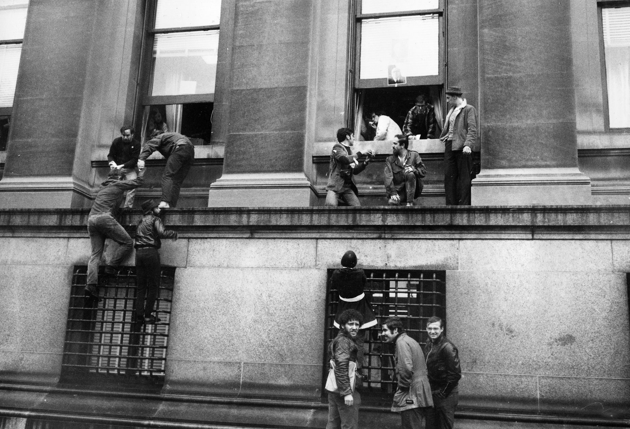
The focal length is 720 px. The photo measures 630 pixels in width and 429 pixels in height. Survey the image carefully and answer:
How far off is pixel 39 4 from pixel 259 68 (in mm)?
4918

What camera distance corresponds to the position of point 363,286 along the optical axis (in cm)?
999

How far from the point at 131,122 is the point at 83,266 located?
357 centimetres

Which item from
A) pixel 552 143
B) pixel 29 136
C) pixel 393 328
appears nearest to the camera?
pixel 393 328

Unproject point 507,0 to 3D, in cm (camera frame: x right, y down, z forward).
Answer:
(313, -346, 1166)

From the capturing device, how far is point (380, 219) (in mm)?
10786

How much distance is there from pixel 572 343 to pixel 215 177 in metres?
6.77

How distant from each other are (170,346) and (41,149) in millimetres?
4812

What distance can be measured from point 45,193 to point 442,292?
7357 mm

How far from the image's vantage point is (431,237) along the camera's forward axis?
418 inches

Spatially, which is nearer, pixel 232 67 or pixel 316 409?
pixel 316 409

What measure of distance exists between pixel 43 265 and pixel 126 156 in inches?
95.0

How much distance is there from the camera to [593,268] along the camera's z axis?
32.8 ft

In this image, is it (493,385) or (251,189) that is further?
(251,189)

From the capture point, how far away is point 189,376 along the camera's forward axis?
10.9 meters

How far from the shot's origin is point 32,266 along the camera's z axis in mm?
12213

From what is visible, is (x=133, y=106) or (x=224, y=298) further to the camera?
(x=133, y=106)

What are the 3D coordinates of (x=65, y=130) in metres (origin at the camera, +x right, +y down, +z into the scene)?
(-4.64, -1.56, 13.34)

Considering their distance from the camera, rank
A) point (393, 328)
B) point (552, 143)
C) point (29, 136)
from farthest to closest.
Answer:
point (29, 136) → point (552, 143) → point (393, 328)

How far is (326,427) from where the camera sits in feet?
31.6

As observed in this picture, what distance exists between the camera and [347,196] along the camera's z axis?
11557mm

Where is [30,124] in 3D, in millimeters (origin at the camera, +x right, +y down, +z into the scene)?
(-5357, -1688, 13486)

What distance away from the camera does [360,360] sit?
9.31 m
